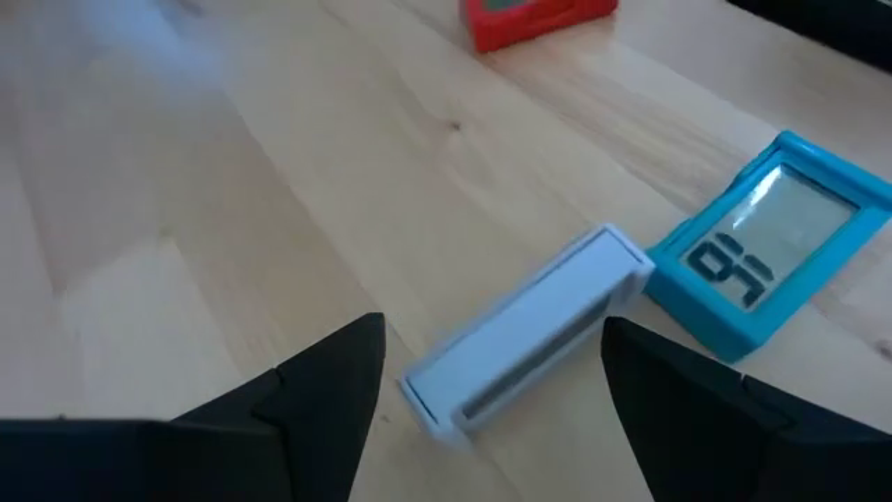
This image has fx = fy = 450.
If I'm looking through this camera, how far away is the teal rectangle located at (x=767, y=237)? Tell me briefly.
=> Depth: 12.1 centimeters.
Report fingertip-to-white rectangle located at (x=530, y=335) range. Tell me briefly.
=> Something like 1.3 centimeters.
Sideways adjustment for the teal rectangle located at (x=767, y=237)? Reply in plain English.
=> For the teal rectangle located at (x=767, y=237): 7.5 centimeters to the right.
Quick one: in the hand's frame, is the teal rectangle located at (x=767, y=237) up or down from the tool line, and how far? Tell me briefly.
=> Roughly 1.9 centimeters up.
